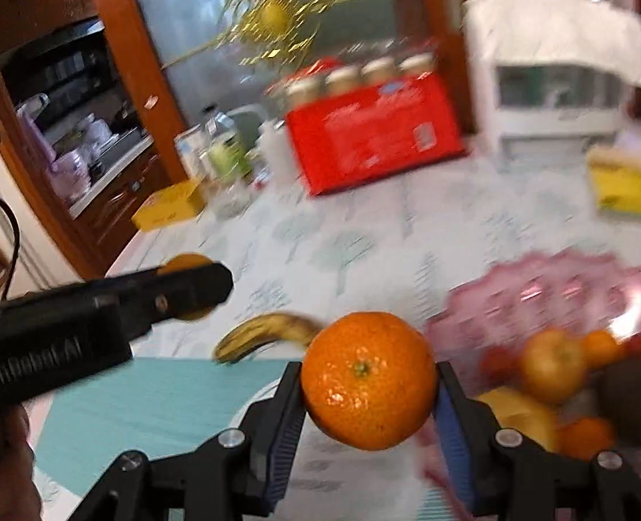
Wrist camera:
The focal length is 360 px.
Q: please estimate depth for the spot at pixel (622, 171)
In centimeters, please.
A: around 32.9 centimeters
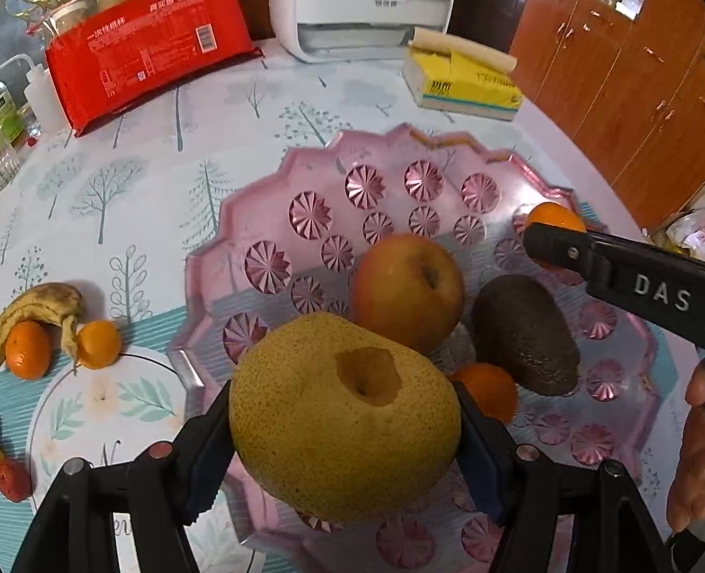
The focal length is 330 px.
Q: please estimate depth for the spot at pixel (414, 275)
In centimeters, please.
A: around 15.5 centimeters
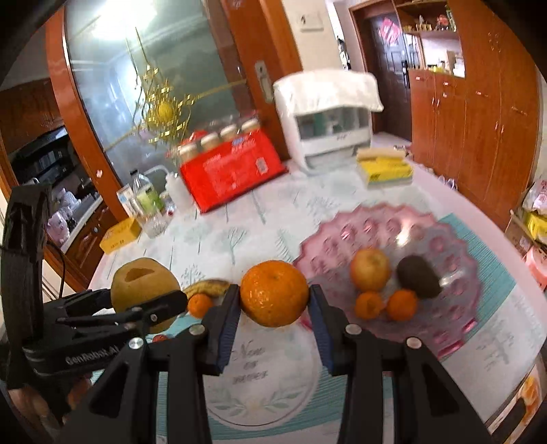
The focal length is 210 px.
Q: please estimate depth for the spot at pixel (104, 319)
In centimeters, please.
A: around 8.7 centimeters
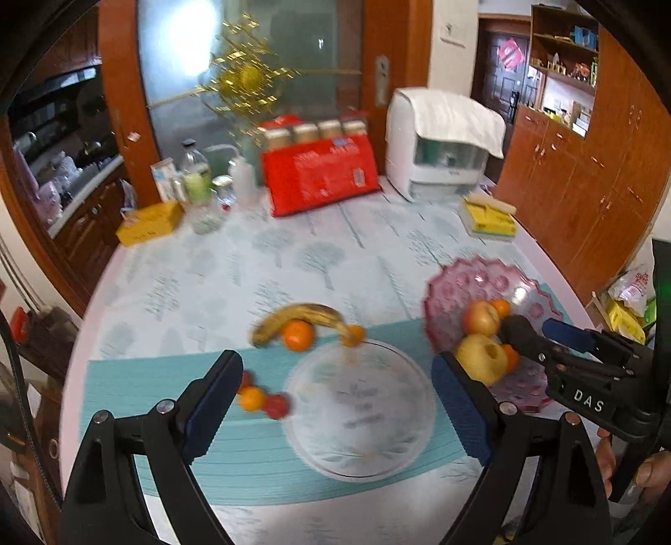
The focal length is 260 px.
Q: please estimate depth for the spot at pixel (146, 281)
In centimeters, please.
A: around 44.7 centimeters
